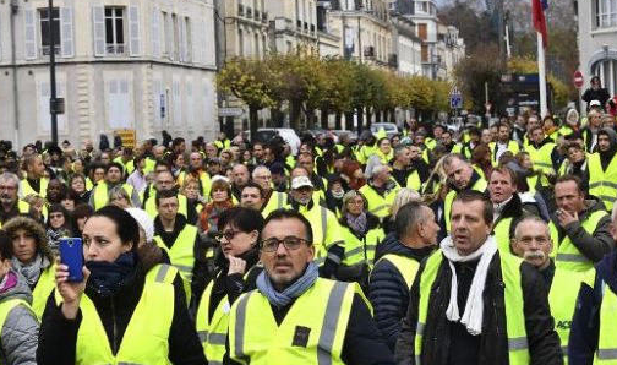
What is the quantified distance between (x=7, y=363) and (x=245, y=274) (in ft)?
5.79

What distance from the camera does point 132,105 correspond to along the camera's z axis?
61.0m

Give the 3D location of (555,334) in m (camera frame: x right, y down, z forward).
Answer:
(1.05, 0.65, 6.18)

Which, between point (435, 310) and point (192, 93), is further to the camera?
point (192, 93)

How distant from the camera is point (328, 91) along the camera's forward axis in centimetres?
7110

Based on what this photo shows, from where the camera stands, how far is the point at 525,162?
15924mm

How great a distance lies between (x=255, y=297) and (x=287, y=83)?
60.7 meters

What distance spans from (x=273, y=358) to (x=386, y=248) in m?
2.62

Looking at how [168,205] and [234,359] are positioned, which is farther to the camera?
[168,205]

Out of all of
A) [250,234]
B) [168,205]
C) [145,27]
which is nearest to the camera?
[250,234]

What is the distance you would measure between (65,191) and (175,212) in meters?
3.62

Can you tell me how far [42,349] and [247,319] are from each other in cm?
81

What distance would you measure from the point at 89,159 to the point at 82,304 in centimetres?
2044

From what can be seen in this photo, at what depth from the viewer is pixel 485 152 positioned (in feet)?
50.4

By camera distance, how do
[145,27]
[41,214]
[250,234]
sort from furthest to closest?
1. [145,27]
2. [41,214]
3. [250,234]

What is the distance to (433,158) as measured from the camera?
19.4 m

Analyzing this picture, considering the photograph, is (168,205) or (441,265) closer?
(441,265)

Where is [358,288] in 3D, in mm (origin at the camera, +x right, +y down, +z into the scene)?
(196, 420, 5744)

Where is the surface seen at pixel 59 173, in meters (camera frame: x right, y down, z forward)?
(-3.78, -0.14, 22.09)

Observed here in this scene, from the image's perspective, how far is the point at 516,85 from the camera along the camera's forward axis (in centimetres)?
4281

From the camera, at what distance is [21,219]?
8402 mm

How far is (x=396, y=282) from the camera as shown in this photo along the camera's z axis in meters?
7.71

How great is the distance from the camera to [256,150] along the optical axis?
2276 centimetres
